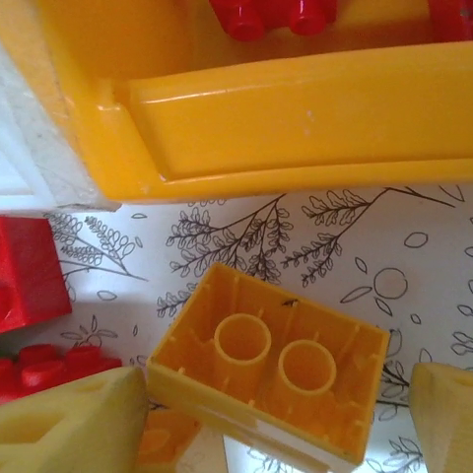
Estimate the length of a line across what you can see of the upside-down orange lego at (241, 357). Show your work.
Real size ≈ 4.8 cm
Edges: (169, 328), (373, 411)
Size in the image = √((373 - 169)² + (411 - 328)²) = 220 px
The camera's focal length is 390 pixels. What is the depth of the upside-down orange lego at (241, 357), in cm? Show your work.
Distance = focal length · real size / size in the image = 390 · 4.8 / 220 = 8.5 cm
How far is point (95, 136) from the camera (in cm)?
7.1
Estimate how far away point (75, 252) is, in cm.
12.3
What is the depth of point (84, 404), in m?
0.071
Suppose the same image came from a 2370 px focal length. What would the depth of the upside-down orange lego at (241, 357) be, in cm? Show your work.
Distance = focal length · real size / size in the image = 2370 · 4.8 / 220 = 51.7 cm
